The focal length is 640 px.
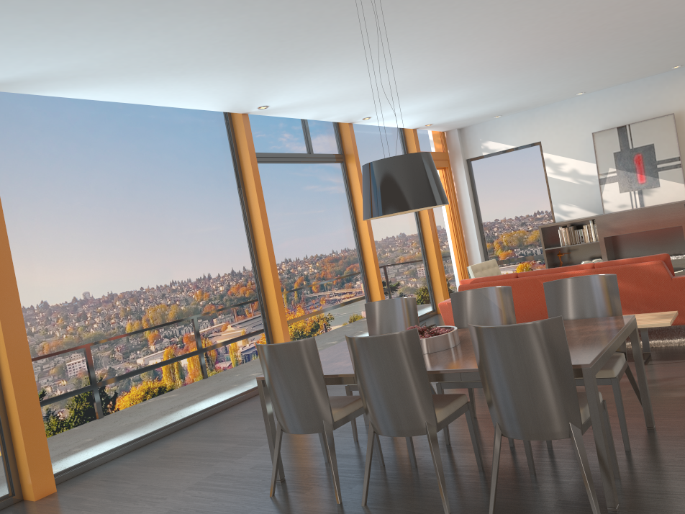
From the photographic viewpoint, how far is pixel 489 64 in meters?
7.13

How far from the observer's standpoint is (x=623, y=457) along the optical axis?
3.62 m

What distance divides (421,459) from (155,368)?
2988 millimetres

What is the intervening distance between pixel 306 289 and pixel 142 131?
9.46 ft

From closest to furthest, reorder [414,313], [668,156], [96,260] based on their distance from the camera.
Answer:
[414,313], [96,260], [668,156]

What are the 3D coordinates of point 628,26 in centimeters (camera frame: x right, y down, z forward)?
(297, -239, 660)

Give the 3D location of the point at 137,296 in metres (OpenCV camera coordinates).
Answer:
(-1.94, 0.37, 6.02)

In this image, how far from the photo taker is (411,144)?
35.2 ft

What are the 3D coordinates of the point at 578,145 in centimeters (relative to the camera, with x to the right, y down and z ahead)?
(393, -185, 1062)

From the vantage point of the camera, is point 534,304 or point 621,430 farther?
point 534,304

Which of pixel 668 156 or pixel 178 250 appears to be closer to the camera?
pixel 178 250

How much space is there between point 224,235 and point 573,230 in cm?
601

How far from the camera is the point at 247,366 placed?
7066mm

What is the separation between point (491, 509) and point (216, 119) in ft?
17.6

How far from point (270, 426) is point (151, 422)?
2.21 m

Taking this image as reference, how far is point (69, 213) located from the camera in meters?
5.56

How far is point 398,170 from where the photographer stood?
389 cm

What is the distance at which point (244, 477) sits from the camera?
14.6 ft

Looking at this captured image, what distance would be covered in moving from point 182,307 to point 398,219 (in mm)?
4714

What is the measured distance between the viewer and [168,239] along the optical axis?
21.0 feet

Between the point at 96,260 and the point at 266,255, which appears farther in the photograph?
the point at 266,255

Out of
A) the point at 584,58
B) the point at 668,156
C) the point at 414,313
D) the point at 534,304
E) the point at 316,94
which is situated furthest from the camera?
the point at 668,156

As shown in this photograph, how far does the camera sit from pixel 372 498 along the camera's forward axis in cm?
370
